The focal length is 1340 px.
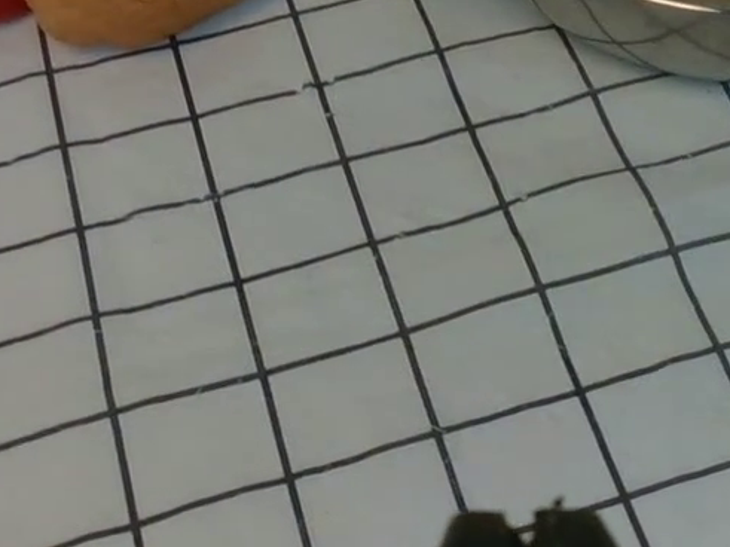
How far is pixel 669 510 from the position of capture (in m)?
0.387

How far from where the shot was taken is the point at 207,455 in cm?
41.7

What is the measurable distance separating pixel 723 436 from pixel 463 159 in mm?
137

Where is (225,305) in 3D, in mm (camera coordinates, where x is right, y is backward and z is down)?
(-46, -448, 11)

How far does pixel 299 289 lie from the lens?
1.467ft

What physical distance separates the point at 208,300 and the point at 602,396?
134mm

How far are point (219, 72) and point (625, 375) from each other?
0.196m

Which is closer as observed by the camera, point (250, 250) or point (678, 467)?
point (678, 467)

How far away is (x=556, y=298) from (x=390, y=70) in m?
0.118

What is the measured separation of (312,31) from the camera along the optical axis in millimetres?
514

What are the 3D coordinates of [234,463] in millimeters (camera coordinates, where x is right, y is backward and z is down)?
(-39, -414, 58)

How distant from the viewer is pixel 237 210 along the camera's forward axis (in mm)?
470

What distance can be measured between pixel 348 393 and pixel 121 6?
16.6cm

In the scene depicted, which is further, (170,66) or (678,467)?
(170,66)

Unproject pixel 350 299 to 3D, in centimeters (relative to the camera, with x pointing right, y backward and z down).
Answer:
(-0.5, -44.2, 0.9)

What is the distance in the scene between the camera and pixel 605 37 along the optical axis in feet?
1.546

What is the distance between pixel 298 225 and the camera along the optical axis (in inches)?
18.21

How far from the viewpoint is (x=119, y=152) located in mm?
491

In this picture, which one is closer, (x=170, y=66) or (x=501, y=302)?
(x=501, y=302)

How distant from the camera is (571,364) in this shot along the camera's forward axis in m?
0.419

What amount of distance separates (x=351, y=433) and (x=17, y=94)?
0.196 meters
